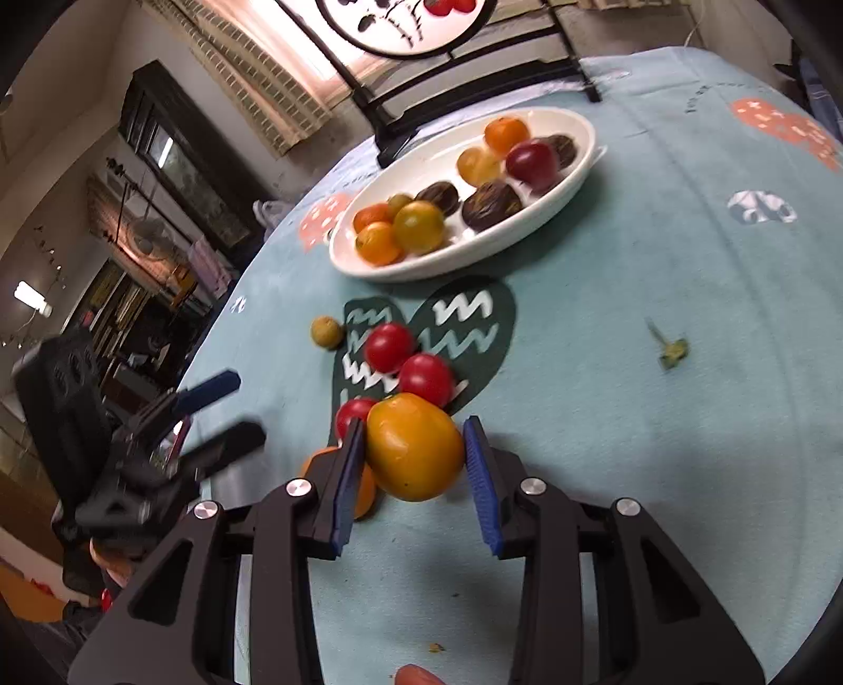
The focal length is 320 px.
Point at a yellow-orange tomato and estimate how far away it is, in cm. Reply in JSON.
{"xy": [415, 458], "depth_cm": 10.3}
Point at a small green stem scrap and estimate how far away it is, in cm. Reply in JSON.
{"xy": [672, 353], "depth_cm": 10.5}
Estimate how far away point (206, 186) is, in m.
1.269
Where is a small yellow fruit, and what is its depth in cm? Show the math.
Position in the image: (327, 331)
Opposite edges: (327, 315), (327, 350)
Apparent span = 350 - 315 = 35 px
Actual span ≈ 2.7 cm
Depth = focal length × actual span / apparent span = 320 × 2.7 / 35 = 24.7 cm
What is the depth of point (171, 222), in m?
1.607
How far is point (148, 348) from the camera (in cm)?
291.7
